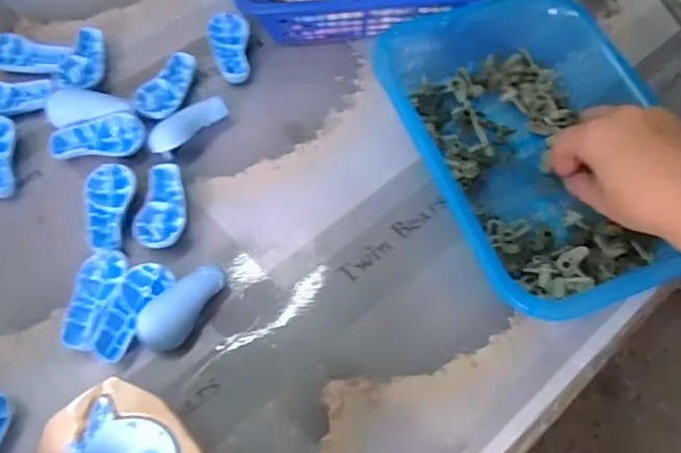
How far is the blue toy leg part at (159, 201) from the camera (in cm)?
43.6
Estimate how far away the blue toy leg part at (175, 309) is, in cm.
39.6
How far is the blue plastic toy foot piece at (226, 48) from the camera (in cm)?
51.3
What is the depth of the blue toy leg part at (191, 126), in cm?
46.6
